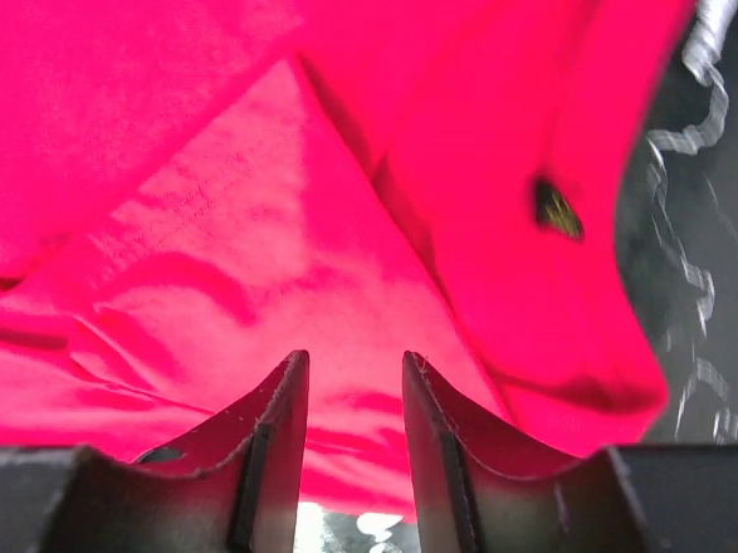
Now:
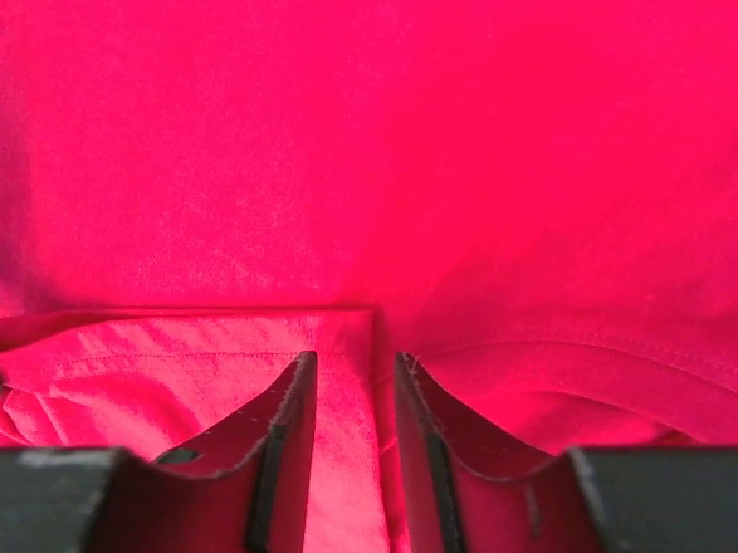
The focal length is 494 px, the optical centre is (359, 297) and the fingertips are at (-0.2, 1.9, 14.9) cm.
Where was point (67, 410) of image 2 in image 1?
[117, 323]
